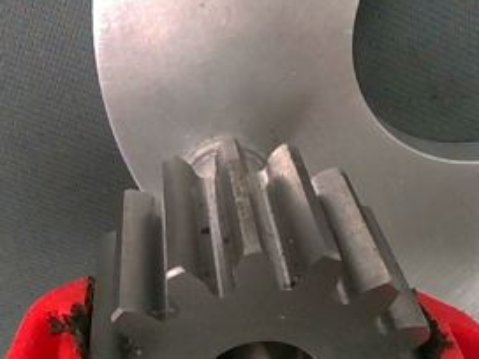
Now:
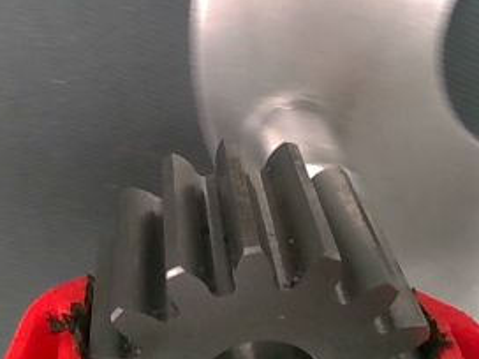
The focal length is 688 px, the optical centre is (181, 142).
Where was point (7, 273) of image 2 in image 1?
out of view
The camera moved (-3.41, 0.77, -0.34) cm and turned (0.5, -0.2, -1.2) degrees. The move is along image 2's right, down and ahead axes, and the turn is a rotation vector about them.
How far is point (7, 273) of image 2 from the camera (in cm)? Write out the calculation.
Match in image 1: out of view, so can't triangulate
Depth by eye ≈ 14.6 cm
